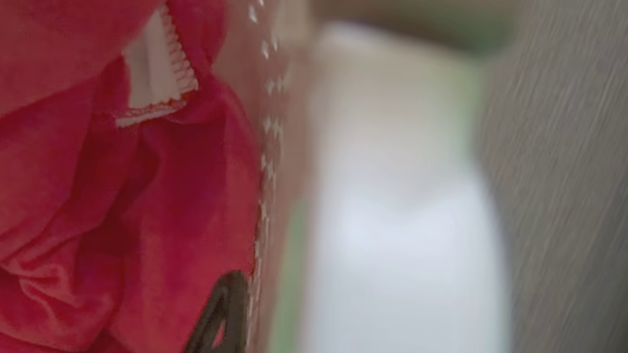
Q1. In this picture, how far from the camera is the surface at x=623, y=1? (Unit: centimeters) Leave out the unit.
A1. 23.9

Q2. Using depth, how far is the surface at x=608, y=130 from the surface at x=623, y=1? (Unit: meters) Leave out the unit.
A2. 0.059

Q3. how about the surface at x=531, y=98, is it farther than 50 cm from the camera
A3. nope

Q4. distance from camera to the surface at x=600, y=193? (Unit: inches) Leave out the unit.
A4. 9.7

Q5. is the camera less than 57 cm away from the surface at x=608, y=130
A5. yep

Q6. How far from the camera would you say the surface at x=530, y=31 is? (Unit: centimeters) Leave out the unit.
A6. 23.9

